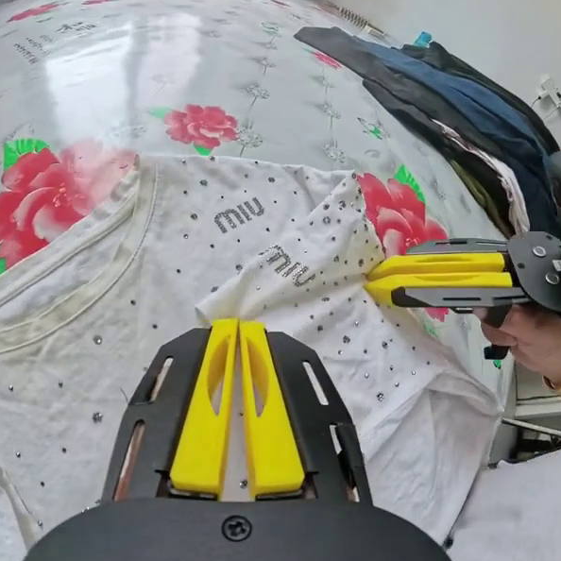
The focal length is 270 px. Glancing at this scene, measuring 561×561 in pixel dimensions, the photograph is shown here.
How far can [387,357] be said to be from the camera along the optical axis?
0.732ft

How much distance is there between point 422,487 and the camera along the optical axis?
194 mm

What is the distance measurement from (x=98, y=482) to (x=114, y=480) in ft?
0.353

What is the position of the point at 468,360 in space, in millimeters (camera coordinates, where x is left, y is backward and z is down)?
(-248, -289, 91)

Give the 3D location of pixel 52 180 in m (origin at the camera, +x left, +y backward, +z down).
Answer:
(0.179, -0.159, -0.090)

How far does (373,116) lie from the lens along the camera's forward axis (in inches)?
16.97

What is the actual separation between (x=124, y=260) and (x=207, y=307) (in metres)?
0.067

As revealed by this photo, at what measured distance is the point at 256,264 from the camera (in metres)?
0.199

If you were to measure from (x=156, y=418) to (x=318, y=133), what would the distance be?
1.160 ft

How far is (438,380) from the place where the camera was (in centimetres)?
23.5

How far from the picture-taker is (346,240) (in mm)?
224

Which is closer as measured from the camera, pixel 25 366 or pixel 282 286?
pixel 25 366

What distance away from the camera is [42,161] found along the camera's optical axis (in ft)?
0.526

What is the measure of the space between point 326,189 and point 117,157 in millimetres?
193

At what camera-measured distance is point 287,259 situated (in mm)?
210

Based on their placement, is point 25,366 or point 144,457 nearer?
point 144,457

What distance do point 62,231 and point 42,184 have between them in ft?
0.188

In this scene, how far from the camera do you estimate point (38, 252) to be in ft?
0.447

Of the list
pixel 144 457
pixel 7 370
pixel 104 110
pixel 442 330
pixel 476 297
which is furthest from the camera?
pixel 442 330

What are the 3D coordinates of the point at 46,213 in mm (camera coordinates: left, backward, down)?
(171, -148, -58)

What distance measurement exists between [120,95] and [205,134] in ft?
0.378

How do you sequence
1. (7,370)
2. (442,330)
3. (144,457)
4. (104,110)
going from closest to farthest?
1. (144,457)
2. (7,370)
3. (104,110)
4. (442,330)

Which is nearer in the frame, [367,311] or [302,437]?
[302,437]
